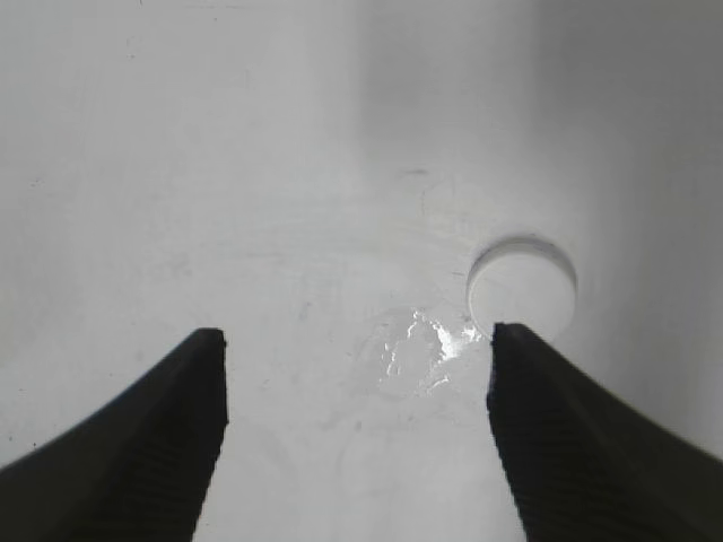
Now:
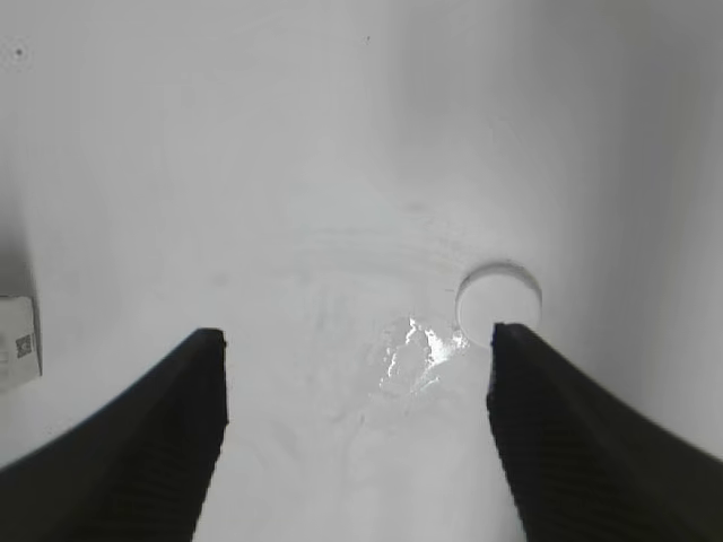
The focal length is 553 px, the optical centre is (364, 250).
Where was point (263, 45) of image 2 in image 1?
out of view
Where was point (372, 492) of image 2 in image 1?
[373, 505]
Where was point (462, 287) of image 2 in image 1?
[474, 269]
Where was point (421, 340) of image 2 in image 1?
[426, 333]
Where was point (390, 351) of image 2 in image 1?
[388, 347]
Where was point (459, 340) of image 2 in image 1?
[471, 333]
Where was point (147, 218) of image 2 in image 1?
[92, 194]
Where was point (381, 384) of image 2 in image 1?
[379, 384]
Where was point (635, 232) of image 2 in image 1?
[699, 194]
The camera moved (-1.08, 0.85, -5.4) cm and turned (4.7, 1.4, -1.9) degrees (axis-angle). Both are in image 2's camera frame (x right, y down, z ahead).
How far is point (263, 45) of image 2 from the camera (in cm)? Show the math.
Match in image 1: out of view, so can't triangulate
Depth by eye ~ 26.3 cm
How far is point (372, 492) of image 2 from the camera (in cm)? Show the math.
Match in image 1: (373, 505)
Lens distortion: small
Corrected for the turn = (373, 505) rotated by (-4.7, -1.4, 1.9) degrees = (350, 562)
Parallax in y = 562 - 492 = 70 px
Pixels from centre = 562 - 250 = 312 px
Depth = (focal length * move down - pixels from centre * move ahead) / parallax = (553 * 0.85 - 312 * (-5.4)) / 70 = (470.05 - (-1684.8)) / 70 = 2154.85 / 70 = 30.8 cm
